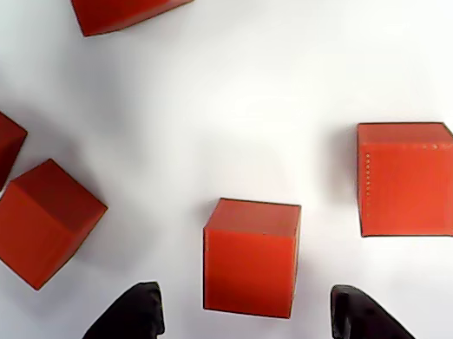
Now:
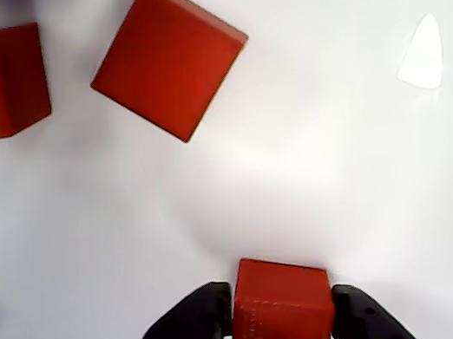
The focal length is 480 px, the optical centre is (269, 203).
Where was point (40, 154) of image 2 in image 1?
[185, 51]
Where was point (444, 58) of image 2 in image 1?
out of view
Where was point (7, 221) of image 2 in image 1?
[150, 130]
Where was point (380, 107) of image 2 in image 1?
out of view
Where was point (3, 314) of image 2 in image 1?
[148, 242]
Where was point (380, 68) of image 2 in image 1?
out of view
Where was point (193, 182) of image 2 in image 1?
[349, 46]
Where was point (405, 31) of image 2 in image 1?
out of view
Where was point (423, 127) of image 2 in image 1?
out of view
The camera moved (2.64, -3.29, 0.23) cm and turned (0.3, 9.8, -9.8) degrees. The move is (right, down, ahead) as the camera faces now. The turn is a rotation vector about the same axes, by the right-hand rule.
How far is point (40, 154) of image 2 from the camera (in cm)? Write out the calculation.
Same point in image 1: (185, 51)
Lens distortion: too large to triangulate
Estimated depth ≈ 11.6 cm
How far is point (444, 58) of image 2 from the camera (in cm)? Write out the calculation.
Same point in image 1: out of view, so can't triangulate
Estimated depth ≈ 10.8 cm
